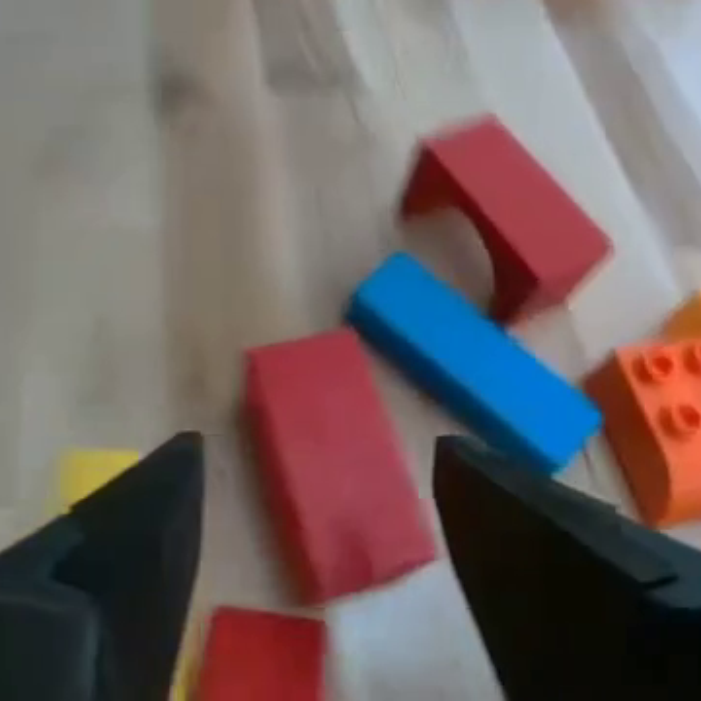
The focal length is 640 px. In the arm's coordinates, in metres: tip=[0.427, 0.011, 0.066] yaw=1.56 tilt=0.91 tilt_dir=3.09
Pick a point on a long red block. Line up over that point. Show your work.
Long red block: pixel (330, 462)
Where the gripper would land: (310, 522)
Gap right in the picture ≈ 0.005 m
Gap up in the picture ≈ 0.013 m
Picture right, in the arm's axes = (cos(yaw), sin(yaw)) = (cos(1.56), sin(1.56)) = (0.011, 1.000)
Picture up, in the arm's axes = (-sin(yaw), cos(yaw)) = (-1.000, 0.011)
Move = gap right × picture right + gap up × picture up = 0.005 × (0.011, 1.000) + 0.013 × (-1.000, 0.011) = (-0.013, 0.005) m
Target = tip + move = (0.427, 0.011) + (-0.013, 0.005) = (0.414, 0.016) m
Length of the move = √((-0.013)² + 0.005²) = 0.014 m
Lined up already (within 0.02 m)? 0.014 < 0.02, so yes
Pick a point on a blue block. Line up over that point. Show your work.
Blue block: pixel (464, 359)
Where the gripper would land: (310, 522)
Gap right in the picture ≈ 0.045 m
Gap up in the picture ≈ 0.050 m
Picture right, in the arm's axes = (cos(yaw), sin(yaw)) = (cos(1.56), sin(1.56)) = (0.011, 1.000)
Picture up, in the arm's axes = (-sin(yaw), cos(yaw)) = (-1.000, 0.011)
Move = gap right × picture right + gap up × picture up = 0.045 × (0.011, 1.000) + 0.050 × (-1.000, 0.011) = (-0.050, 0.046) m
Target = tip + move = (0.427, 0.011) + (-0.050, 0.046) = (0.377, 0.057) m
Length of the move = √((-0.050)² + 0.046²) = 0.068 m
Lined up already (within 0.02 m)? 0.068 ≥ 0.02, so no
